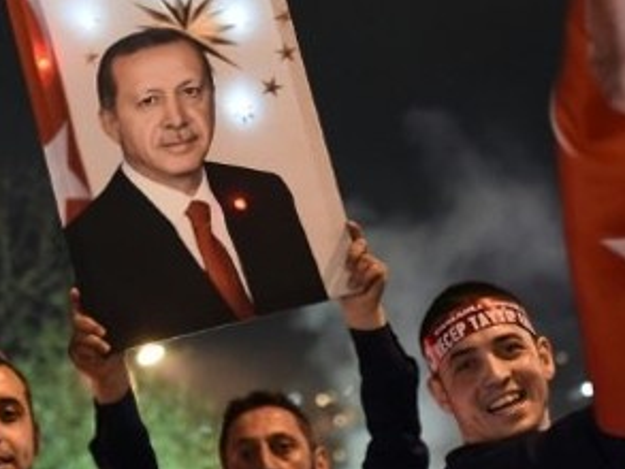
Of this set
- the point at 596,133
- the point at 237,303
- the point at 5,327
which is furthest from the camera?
the point at 5,327

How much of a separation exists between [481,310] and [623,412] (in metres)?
0.73

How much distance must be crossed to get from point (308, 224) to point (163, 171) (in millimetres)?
415

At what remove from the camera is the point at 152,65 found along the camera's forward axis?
15.7 ft

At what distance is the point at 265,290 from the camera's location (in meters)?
4.60

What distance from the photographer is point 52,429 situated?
2809 cm

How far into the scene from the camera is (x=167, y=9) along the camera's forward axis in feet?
15.8

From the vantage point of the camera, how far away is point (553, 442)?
3865mm

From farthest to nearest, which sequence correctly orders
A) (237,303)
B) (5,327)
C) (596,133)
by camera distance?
(5,327) → (237,303) → (596,133)

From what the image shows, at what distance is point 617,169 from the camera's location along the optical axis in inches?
143

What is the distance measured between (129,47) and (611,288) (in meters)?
1.71

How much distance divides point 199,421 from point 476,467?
2997 centimetres

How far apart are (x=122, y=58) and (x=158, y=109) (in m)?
0.17

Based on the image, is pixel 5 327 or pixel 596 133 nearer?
pixel 596 133

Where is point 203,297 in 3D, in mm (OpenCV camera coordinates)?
(-281, 162, 4637)

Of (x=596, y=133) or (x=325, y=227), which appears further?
(x=325, y=227)

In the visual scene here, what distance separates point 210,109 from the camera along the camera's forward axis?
4.77m

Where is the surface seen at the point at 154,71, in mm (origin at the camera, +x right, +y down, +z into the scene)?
(-421, -435, 4790)

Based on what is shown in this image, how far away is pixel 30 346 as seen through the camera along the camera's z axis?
94.5 feet

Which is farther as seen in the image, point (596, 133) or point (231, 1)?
point (231, 1)

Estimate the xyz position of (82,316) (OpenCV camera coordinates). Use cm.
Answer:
(-60, 21, 469)

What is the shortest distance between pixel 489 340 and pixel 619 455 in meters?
0.51

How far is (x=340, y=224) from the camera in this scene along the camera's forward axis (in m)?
4.65
